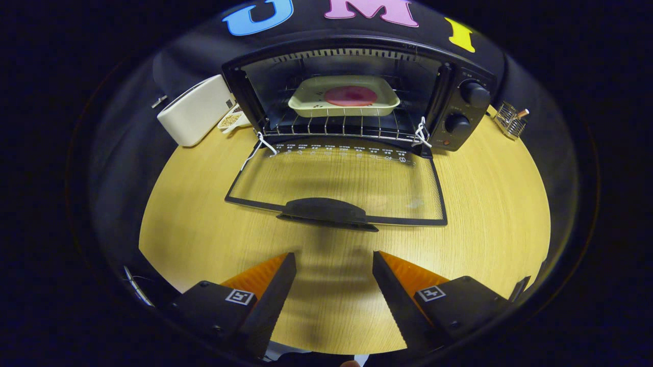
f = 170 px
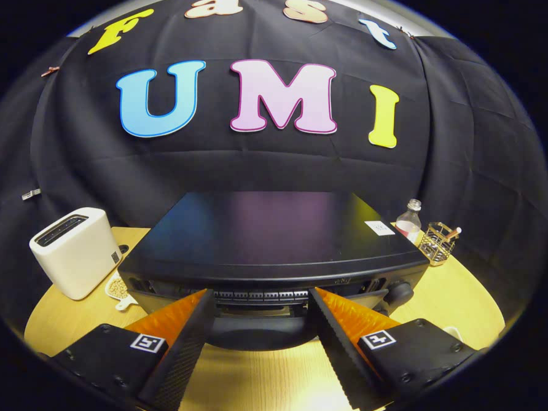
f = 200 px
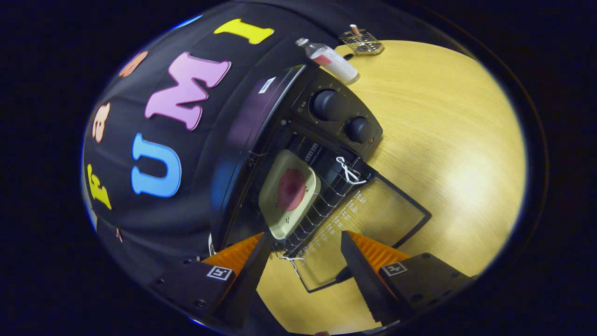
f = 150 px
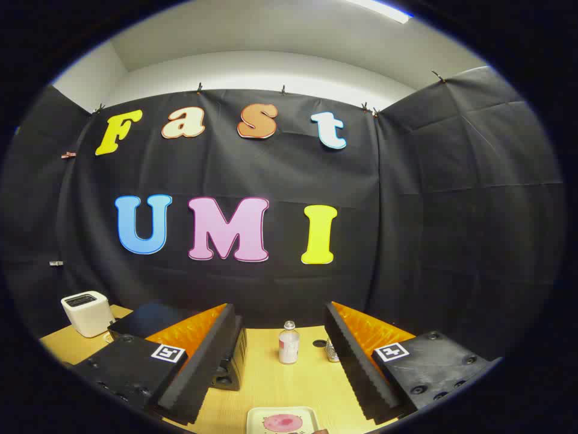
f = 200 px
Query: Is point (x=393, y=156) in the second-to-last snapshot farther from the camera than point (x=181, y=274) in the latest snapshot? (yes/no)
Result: no
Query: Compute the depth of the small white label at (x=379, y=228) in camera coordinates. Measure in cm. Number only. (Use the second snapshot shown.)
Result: 23.6
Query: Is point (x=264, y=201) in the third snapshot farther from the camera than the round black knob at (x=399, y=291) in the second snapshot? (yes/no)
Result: yes
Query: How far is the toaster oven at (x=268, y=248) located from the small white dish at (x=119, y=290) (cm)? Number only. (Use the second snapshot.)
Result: 34.6
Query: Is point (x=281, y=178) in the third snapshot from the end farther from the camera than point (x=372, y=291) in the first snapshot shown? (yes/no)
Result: yes
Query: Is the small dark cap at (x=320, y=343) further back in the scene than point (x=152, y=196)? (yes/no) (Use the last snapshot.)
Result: no
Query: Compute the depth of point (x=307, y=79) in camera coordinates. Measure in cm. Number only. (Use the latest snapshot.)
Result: 97.1
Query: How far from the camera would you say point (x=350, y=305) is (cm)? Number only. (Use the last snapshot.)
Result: 92.9
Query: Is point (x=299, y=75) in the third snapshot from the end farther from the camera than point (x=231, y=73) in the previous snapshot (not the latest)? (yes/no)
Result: yes
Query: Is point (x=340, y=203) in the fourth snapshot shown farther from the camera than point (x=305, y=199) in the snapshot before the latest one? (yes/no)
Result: yes
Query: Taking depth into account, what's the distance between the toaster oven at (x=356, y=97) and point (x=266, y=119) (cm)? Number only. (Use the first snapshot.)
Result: 14.6
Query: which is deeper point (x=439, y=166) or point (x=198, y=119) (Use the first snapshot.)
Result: point (x=198, y=119)
